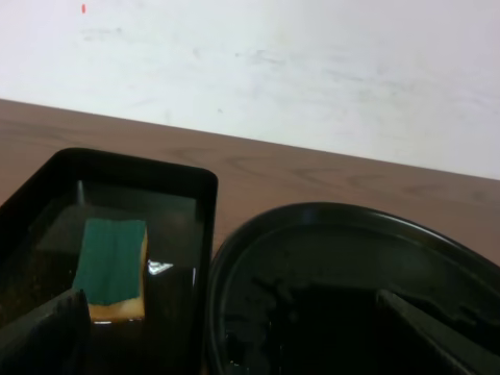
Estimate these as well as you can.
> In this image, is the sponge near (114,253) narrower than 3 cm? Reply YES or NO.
NO
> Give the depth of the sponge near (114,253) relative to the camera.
about 28.7 cm
